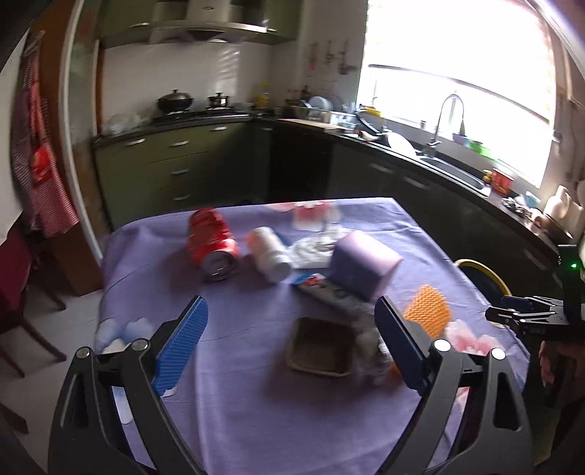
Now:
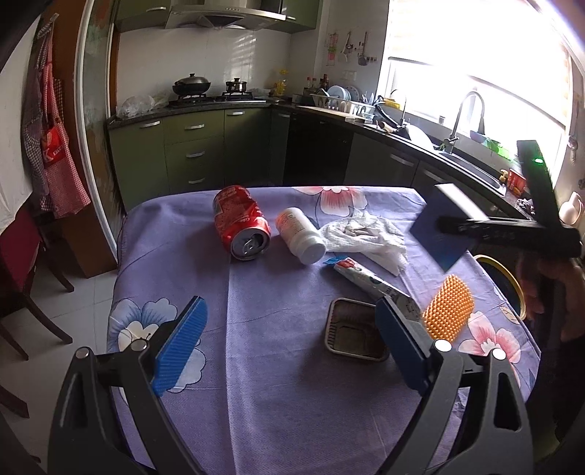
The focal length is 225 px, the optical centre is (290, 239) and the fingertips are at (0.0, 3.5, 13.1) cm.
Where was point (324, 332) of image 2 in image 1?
[289, 349]
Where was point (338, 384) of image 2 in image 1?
[302, 399]
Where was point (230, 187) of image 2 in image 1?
[202, 209]
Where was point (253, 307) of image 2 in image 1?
[223, 325]
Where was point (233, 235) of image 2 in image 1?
[202, 257]
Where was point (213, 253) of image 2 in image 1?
[186, 274]
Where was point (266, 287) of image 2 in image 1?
[236, 306]
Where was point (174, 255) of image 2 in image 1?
[152, 276]
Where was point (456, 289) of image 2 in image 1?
[431, 299]
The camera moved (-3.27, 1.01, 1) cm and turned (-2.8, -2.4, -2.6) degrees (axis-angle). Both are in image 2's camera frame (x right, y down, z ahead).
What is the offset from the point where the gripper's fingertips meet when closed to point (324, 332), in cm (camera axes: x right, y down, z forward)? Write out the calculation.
Match in image 1: (289, 349)
Lens distortion: too large to triangulate
Depth by eye ≈ 23.1 cm
Right of the camera ≈ 3.8 cm
Down from the camera ≈ 10.2 cm
From the fingertips = (right, down, depth) − fingertips = (3.8, 10.2, 23.1) − (0.0, 3.5, 13.1) = (3.8, 6.7, 10.0) cm
Would the fingertips close on that exact spot? no
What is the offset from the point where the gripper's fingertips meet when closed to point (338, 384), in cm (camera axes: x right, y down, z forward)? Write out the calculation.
Match in image 1: (302, 399)
Lens distortion: too large to triangulate
Depth by eye ≈ 18.3 cm
Right of the camera ≈ 4.7 cm
Down from the camera ≈ 14.2 cm
From the fingertips = (right, down, depth) − fingertips = (4.7, 14.2, 18.3) − (0.0, 3.5, 13.1) = (4.7, 10.7, 5.2) cm
Would the fingertips close on that exact spot? no
